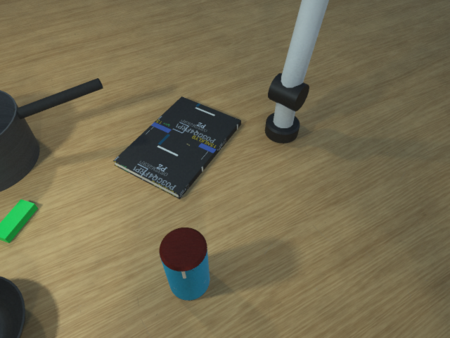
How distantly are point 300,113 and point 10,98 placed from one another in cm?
63.7

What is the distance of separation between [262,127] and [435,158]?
38.0cm

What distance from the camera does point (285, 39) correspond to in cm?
104.4

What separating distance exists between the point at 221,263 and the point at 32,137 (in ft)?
1.579

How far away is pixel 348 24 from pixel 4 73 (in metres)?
1.044

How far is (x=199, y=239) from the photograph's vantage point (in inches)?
18.59

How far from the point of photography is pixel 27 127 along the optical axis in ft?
2.293

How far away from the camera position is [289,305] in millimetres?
534

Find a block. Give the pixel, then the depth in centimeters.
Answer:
[16,220], 61.3 centimeters

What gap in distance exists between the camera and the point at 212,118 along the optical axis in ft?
2.593

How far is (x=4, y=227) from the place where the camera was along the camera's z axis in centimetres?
60.4

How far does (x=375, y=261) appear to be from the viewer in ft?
1.907

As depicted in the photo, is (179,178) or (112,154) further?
(112,154)

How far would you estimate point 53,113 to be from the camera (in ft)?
2.699

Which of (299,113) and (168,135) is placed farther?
(299,113)

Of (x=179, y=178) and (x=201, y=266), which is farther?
(x=179, y=178)

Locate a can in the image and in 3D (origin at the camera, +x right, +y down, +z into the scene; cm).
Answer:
(185, 263), at (-5.2, 12.5, 45.0)

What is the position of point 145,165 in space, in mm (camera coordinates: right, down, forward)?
(-163, -7, 698)

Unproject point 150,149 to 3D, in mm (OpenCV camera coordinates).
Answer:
(-161, -42, 727)
